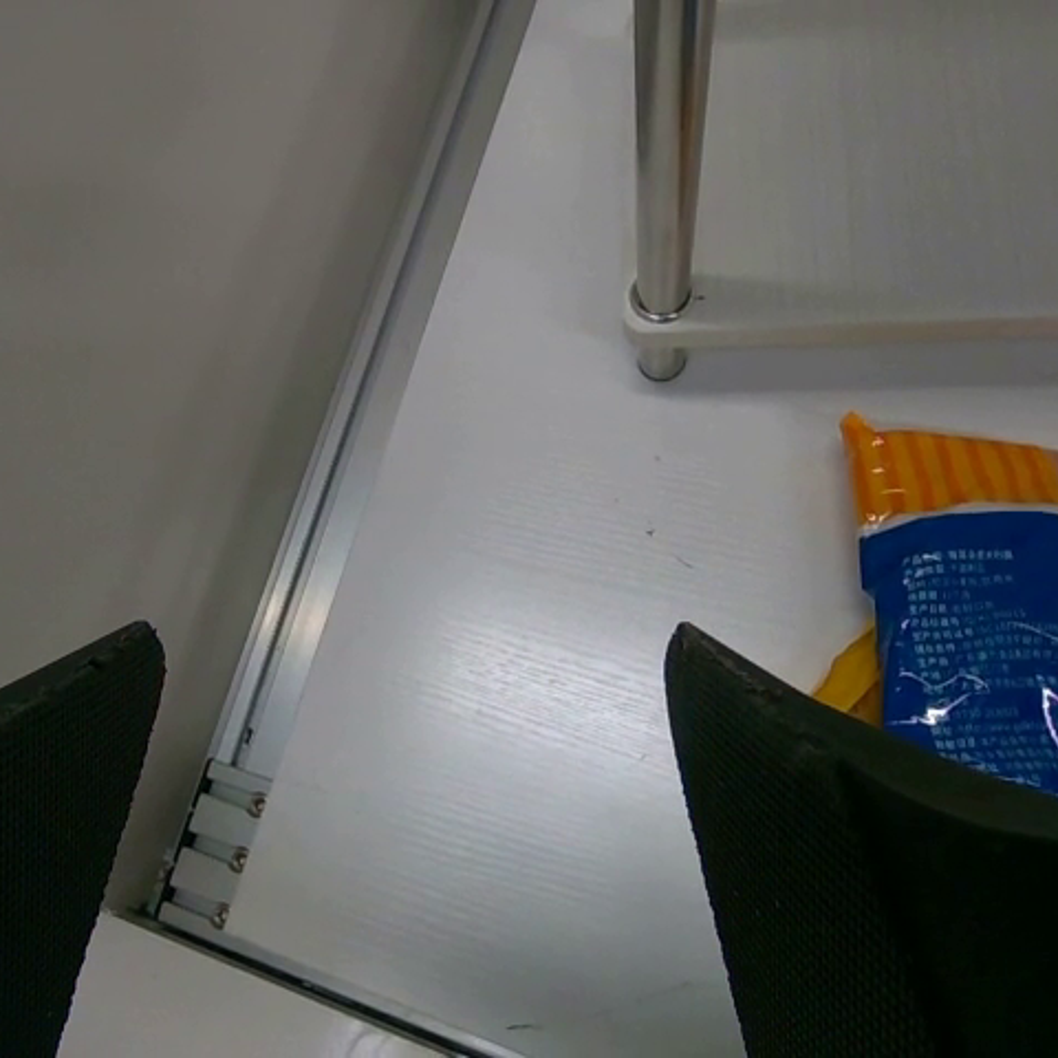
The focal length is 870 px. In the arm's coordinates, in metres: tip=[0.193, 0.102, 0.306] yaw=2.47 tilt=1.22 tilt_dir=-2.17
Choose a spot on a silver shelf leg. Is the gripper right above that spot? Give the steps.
Silver shelf leg: pixel (686, 38)
Where the gripper would land: (559, 762)
Error right in the image: about 0.067 m
Error up in the image: about 0.200 m
Image right, in the arm's axes = (cos(yaw), sin(yaw)) = (cos(2.47), sin(2.47)) = (-0.783, 0.622)
Image up, in the arm's axes = (-sin(yaw), cos(yaw)) = (-0.622, -0.783)
Move = error right * image right + error up * image up = 0.067 * (-0.783, 0.622) + 0.200 * (-0.622, -0.783) = (-0.177, -0.115) m
New position = tip + move = (0.193, 0.102) + (-0.177, -0.115) = (0.016, -0.013) m
Length of the move = sqrt((-0.177)^2 + (-0.115)^2) = 0.211 m
Lined up (within 0.02 m)? 0.211 >= 0.02, so no
